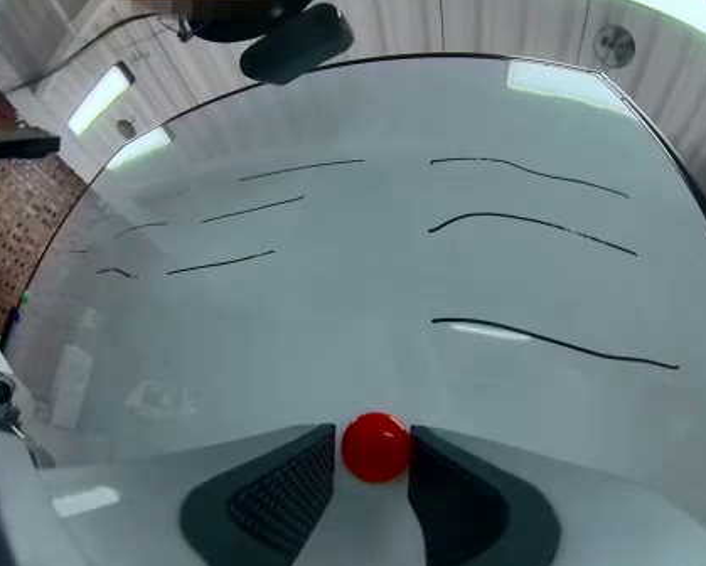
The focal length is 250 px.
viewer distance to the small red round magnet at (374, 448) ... 92mm.
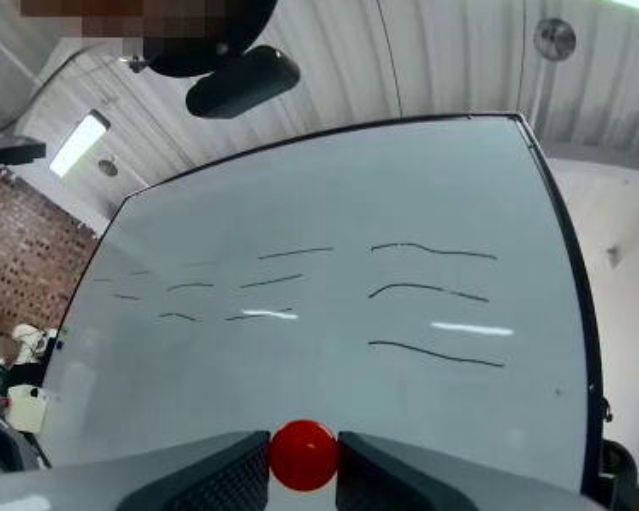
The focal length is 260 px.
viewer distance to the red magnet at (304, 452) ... 83mm.
